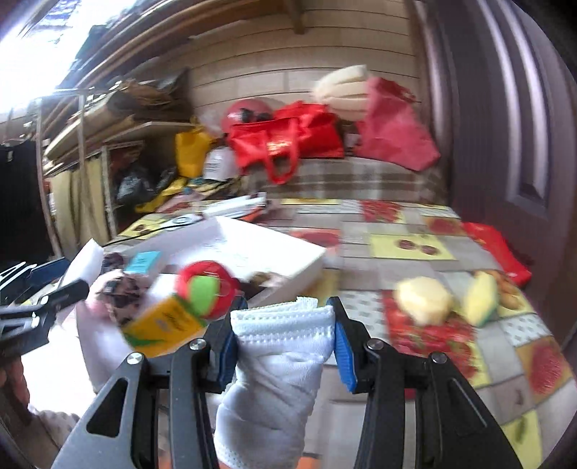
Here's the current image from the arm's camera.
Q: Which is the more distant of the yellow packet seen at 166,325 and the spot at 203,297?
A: The spot at 203,297.
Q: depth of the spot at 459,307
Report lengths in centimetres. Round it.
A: 20 cm.
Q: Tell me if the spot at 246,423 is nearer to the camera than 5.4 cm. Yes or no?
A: No.
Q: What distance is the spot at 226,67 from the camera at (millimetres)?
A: 930 mm.
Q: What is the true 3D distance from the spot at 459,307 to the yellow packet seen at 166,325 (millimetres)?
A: 321 mm.
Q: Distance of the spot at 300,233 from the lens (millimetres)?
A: 445 mm.
